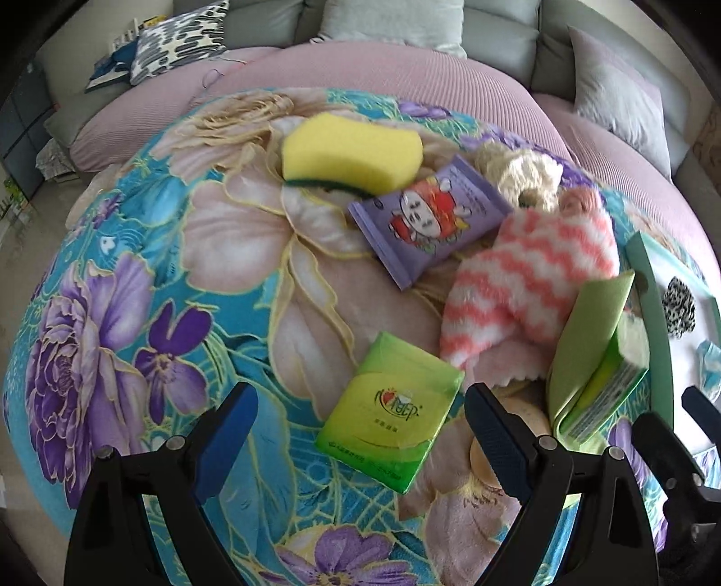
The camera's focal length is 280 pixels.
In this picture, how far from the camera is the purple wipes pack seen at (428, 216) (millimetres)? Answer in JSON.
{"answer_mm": 155}
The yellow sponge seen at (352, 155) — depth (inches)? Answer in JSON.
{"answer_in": 6.5}
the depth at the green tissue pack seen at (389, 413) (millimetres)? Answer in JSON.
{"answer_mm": 112}
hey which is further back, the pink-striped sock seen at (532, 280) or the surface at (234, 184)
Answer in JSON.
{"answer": "surface at (234, 184)"}
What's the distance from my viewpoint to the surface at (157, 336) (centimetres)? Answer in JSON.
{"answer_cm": 13.9}
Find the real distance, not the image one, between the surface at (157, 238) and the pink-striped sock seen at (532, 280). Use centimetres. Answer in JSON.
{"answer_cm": 25.1}
